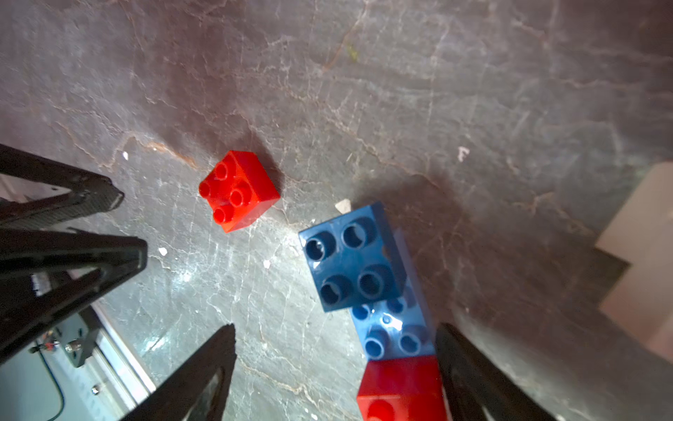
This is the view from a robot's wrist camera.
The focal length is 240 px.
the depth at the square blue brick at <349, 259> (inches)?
The distance from the camera to the square blue brick at <349, 259> is 3.4 inches.
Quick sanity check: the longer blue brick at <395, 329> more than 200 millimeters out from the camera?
No.
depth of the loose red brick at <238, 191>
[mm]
The camera sees the loose red brick at <238, 191> at a depth of 122 millimeters.
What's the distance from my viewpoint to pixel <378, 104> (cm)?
Pixel <378, 104> sits 11.3 centimeters from the camera.
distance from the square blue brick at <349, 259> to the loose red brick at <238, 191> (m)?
The distance from the square blue brick at <349, 259> to the loose red brick at <238, 191> is 0.070 meters.
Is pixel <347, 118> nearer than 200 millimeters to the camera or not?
Yes.
